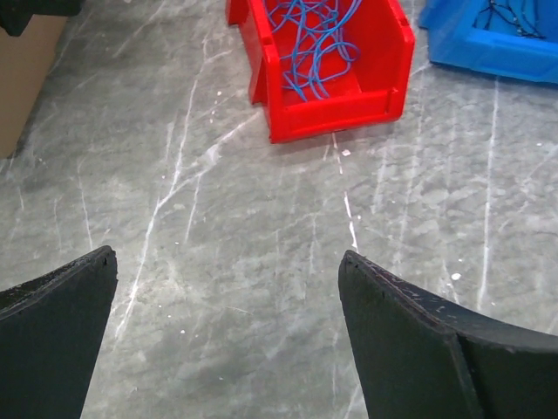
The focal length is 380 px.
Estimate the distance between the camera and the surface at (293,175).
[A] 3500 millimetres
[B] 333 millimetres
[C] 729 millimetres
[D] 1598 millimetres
B
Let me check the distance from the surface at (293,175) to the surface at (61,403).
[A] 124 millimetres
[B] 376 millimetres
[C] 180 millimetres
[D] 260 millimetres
D
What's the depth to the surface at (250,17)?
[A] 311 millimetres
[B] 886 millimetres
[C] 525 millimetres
A
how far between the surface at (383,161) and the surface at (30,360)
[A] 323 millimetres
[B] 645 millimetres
A
